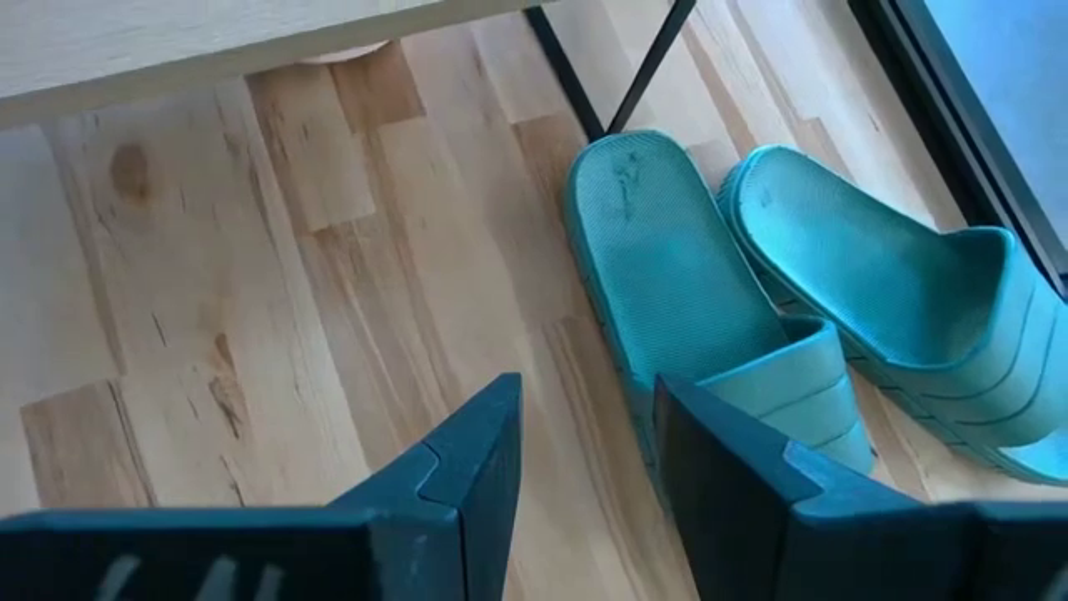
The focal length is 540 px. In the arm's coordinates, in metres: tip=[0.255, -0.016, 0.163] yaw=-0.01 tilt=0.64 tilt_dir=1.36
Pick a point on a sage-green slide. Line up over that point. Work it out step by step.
Sage-green slide: pixel (940, 301)
Where the gripper would land: (514, 428)
Offset right in the image ≈ 0.245 m
Offset up in the image ≈ 0.073 m
Image right, in the arm's axes = (cos(yaw), sin(yaw)) = (cos(-0.01), sin(-0.01)) = (1.000, -0.010)
Image up, in the arm's axes = (-sin(yaw), cos(yaw)) = (0.010, 1.000)
Move = offset right × image right + offset up × image up = 0.245 × (1.000, -0.010) + 0.073 × (0.010, 1.000) = (0.246, 0.071) m
Target = tip + move = (0.255, -0.016) + (0.246, 0.071) = (0.501, 0.055) m
Length of the move = √(0.246² + 0.071²) = 0.256 m
Lined up before moving (within 0.02 m)? 0.256 ≥ 0.02, so no
